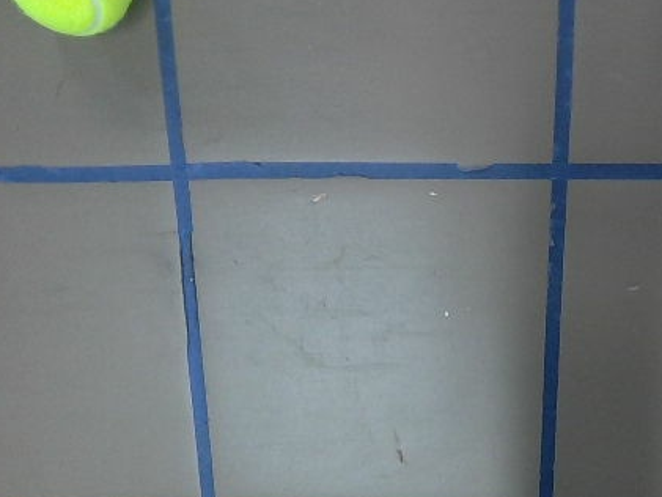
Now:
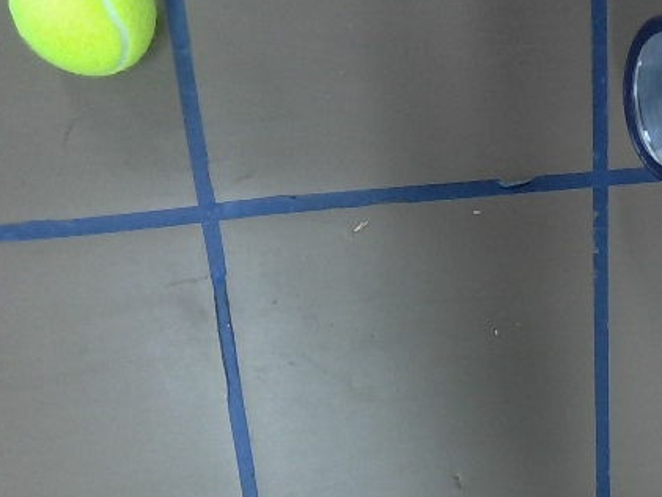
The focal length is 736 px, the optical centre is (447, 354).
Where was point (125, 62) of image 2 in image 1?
[99, 25]
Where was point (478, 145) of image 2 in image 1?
[439, 127]
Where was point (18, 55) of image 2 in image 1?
[20, 14]
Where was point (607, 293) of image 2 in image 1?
[562, 286]
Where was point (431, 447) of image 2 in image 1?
[376, 419]
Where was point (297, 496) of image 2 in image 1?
[246, 449]
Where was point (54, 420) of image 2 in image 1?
[32, 350]
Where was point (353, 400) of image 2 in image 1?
[303, 364]
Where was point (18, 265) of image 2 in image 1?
[9, 204]
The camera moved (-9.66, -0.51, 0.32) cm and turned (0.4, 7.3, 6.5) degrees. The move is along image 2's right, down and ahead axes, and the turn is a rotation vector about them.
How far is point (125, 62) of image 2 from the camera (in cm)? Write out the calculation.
Same point in image 1: (99, 25)
Lens distortion: small
With the camera's turn undone = (99, 25) rotated by (-0.4, -7.3, -6.5) degrees = (-61, 56)
Shift in x = -61 - 125 = -186 px
Pixels from centre = -61 - 447 = -508 px
Depth = (focal length * move right - pixels from centre * move ahead) / shift = (736 * (-9.66) - (-508) * 0.32) / (-186) = (-7109.76 - (-162.56)) / (-186) = -6947.2 / (-186) = 37.4 cm
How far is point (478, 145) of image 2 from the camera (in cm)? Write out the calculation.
Same point in image 1: (439, 127)
Lens distortion: small
With the camera's turn undone = (439, 127) rotated by (-0.4, -7.3, -6.5) degrees = (319, 138)
Shift in x = 319 - 478 = -159 px
Pixels from centre = 319 - 447 = -128 px
Depth = (focal length * move right - pixels from centre * move ahead) / shift = (736 * (-9.66) - (-128) * 0.32) / (-159) = (-7109.76 - (-40.96)) / (-159) = -7068.8 / (-159) = 44.5 cm
